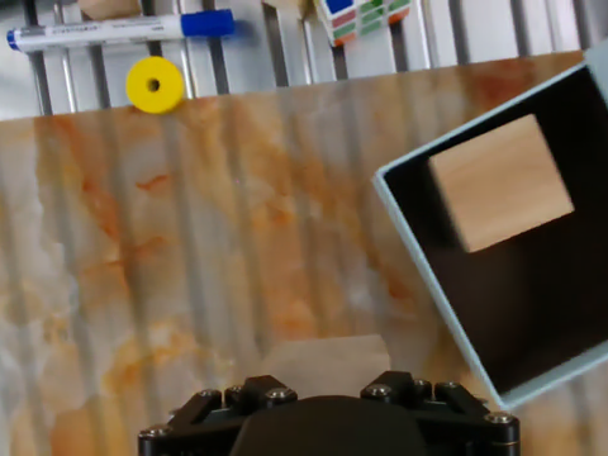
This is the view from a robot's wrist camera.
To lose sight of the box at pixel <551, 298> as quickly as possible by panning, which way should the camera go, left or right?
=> left
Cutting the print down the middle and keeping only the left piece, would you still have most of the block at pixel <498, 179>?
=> no
